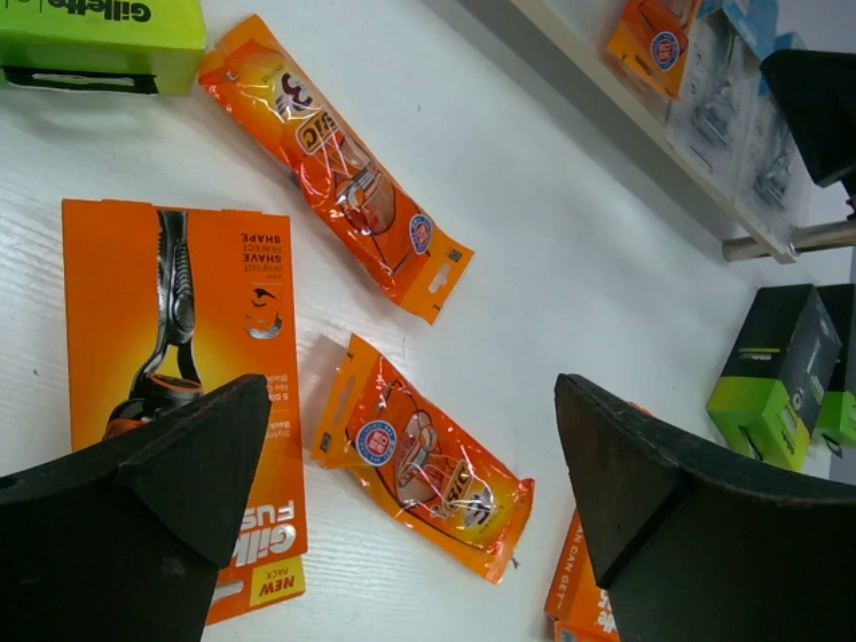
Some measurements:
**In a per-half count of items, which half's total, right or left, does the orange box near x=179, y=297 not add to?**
right

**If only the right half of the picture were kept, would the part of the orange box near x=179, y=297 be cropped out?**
yes

